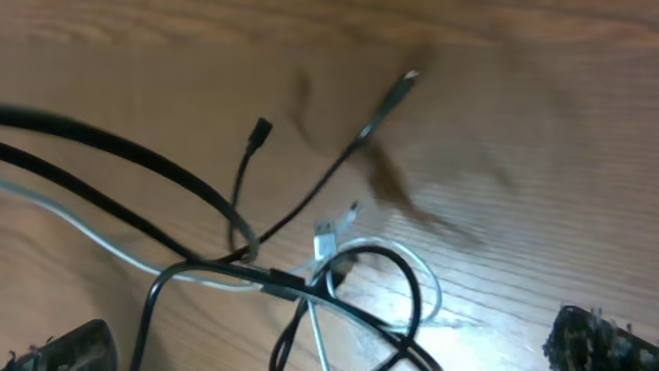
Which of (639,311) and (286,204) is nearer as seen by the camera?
(639,311)

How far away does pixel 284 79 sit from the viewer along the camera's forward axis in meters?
0.332

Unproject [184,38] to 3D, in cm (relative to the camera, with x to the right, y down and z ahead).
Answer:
(-12.3, -12.5, 37.0)

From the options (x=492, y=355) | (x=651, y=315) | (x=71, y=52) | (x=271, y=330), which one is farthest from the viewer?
(x=71, y=52)

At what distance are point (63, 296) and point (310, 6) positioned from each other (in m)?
0.435

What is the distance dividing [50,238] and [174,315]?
20.0 cm

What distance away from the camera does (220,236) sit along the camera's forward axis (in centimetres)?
37.9

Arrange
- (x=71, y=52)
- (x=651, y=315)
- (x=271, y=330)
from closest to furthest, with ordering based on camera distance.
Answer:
(x=651, y=315), (x=271, y=330), (x=71, y=52)

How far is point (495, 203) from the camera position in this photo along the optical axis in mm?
276

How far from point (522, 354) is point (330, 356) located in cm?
14.3

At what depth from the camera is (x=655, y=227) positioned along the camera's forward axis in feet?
0.790

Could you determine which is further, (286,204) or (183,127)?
(183,127)

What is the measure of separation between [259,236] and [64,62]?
28.7cm

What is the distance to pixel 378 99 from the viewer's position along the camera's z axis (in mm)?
302

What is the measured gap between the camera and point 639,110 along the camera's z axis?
9.39 inches

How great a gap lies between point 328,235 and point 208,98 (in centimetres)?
15.5

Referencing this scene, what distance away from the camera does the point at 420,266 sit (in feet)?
0.991

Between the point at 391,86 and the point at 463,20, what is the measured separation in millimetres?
59

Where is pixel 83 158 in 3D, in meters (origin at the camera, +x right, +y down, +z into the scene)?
(-0.258, -0.029, 0.448)

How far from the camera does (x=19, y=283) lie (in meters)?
0.535

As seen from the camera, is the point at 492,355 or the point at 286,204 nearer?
the point at 492,355

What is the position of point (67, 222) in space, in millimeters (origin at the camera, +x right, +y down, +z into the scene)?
(-293, 41, 474)

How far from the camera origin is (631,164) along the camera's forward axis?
243 mm
